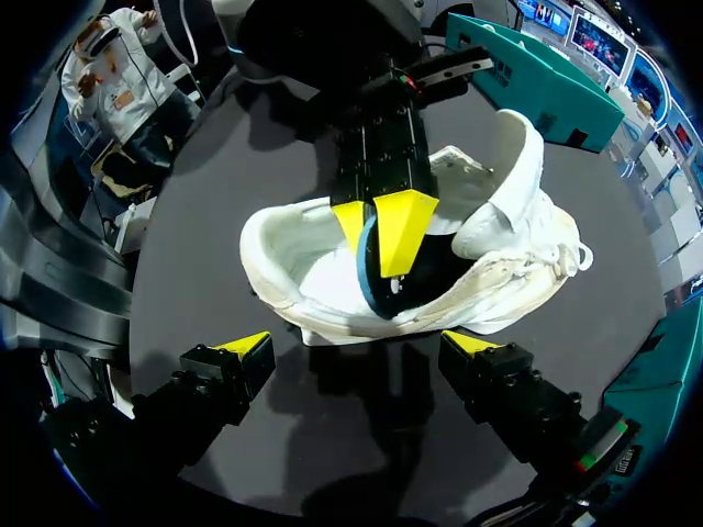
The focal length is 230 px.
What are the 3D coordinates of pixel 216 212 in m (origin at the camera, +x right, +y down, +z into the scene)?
(-0.174, -0.050, 0.250)

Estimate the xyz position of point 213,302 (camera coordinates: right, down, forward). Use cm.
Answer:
(-14.8, 5.2, 20.5)

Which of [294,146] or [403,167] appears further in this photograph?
[294,146]

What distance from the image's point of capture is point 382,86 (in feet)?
0.281

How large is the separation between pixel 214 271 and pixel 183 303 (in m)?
0.057

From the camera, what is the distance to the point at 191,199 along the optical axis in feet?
0.873

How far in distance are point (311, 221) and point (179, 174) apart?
1.115 feet

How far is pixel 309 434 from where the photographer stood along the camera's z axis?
0.152 metres

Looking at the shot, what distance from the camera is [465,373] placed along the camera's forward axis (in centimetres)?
8.2

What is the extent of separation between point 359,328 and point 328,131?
275 mm

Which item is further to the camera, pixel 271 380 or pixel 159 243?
pixel 159 243

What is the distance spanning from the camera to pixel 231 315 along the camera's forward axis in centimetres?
19.9

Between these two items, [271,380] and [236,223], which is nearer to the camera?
[271,380]

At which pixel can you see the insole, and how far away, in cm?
[368, 276], 10.1 cm

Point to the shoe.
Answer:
(483, 258)

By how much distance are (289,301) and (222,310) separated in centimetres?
14.6

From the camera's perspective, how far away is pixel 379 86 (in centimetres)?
8.7

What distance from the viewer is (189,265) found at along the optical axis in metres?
0.224

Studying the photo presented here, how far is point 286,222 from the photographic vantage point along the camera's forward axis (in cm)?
12.0
